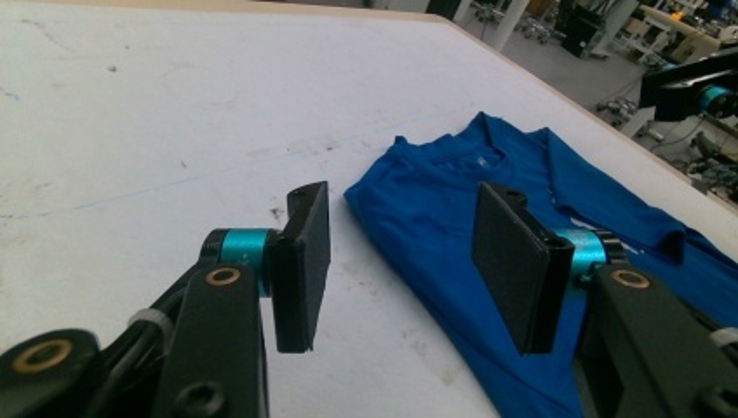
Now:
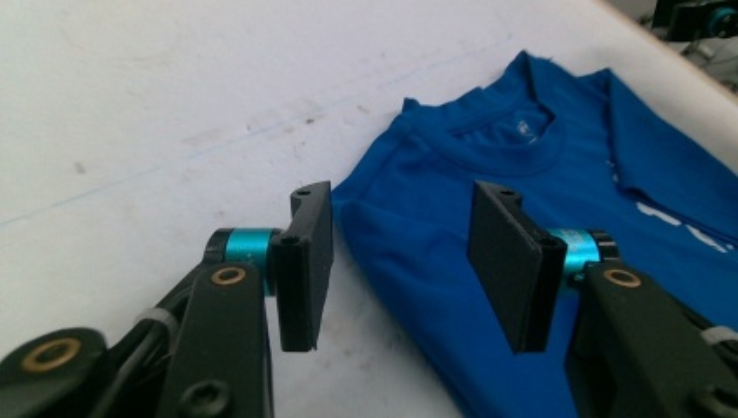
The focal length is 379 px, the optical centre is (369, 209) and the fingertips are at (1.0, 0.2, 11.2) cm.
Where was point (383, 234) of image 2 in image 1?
[383, 219]
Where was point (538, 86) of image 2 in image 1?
[493, 135]
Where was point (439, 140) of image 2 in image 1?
[421, 164]
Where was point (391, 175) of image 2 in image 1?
[387, 183]
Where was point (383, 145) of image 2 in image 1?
[381, 164]
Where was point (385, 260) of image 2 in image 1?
[386, 234]
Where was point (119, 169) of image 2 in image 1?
[207, 167]
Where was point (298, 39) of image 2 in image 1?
[319, 98]
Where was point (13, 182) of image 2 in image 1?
[145, 168]
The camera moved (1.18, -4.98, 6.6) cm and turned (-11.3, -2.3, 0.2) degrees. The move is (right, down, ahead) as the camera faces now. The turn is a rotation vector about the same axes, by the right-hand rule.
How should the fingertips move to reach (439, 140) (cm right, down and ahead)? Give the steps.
In image 1: (421, 164)
Lens distortion: small
With the camera's turn undone = (421, 164) rotated by (11.3, 2.3, -0.2) degrees = (439, 85)
Parallax in y = 85 − 140 = -55 px
Pixels from centre = 85 − 209 = -124 px
Depth = (focal length × move down − pixels from centre × move ahead) / parallax = (379 × (-4.98) − (-124) × 6.6) / (-55) = (-1887.42 − (-818.4)) / (-55) = -1069.02 / (-55) = 19.4 cm
Right of the camera = (x − centre x) × depth / focal length = (439 − 369) × 19.4 / 379 = 3.6 cm
Down from the camera = (y − centre y) × depth / focal length = (140 − 209) × 19.4 / 379 = -3.5 cm
From the fingertips = (right, down, depth) − fingertips = (3.6, -3.5, 19.4) − (1.0, 0.2, 11.2) = (2.6, -3.7, 8.2) cm
Is that point where the fingertips would close? no
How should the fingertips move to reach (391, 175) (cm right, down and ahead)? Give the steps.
In image 1: (387, 183)
Lens distortion: small
With the camera's turn undone = (387, 183) rotated by (11.3, 2.3, -0.2) degrees = (403, 106)
Parallax in y = 106 − 175 = -69 px
Pixels from centre = 106 − 209 = -103 px
Depth = (focal length × move down − pixels from centre × move ahead) / parallax = (379 × (-4.98) − (-103) × 6.6) / (-69) = (-1887.42 − (-679.8)) / (-69) = -1207.62 / (-69) = 17.5 cm
Right of the camera = (x − centre x) × depth / focal length = (391 − 369) × 17.5 / 379 = 1.0 cm
Down from the camera = (y − centre y) × depth / focal length = (175 − 209) × 17.5 / 379 = -1.6 cm
From the fingertips = (right, down, depth) − fingertips = (1.0, -1.6, 17.5) − (1.0, 0.2, 11.2) = (0.0, -1.8, 6.3) cm
Is that point where the fingertips would close? no
